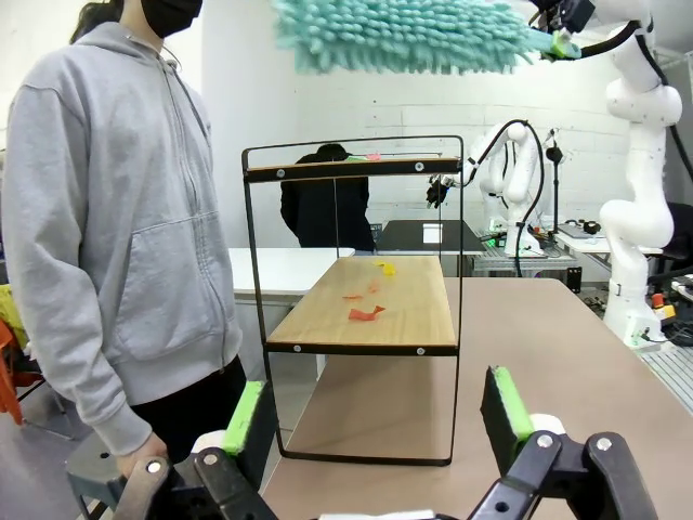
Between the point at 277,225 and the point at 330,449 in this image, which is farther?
the point at 277,225

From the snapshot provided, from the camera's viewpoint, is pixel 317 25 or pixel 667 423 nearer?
pixel 317 25

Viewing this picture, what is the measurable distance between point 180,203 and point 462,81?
3448mm

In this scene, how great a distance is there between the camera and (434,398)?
0.56 metres

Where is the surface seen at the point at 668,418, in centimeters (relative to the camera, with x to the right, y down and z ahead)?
(47.0, 22.3, 40.2)

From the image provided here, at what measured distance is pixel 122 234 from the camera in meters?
0.45

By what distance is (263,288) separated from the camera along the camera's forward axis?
3.795 feet

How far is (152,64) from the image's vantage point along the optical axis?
51.5cm

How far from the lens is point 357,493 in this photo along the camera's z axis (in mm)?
379

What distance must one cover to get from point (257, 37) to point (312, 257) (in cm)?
194.9

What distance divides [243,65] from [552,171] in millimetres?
2444

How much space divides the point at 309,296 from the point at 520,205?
1758mm

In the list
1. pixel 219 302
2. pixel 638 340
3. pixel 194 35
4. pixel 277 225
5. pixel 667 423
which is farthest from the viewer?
pixel 277 225

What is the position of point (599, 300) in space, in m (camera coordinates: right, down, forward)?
(2.322, 0.317, 3.094)

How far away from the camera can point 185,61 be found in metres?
1.62

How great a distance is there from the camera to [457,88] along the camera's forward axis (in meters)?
3.30

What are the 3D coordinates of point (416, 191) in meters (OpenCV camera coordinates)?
(0.627, -0.678, 3.479)

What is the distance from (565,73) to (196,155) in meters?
3.79

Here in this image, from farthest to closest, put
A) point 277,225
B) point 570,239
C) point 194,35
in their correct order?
point 277,225 > point 570,239 > point 194,35

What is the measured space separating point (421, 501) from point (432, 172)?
0.33 metres

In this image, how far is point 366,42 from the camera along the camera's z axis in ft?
0.99

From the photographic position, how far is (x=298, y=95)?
3.53m

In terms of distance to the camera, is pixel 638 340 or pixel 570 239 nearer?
pixel 638 340
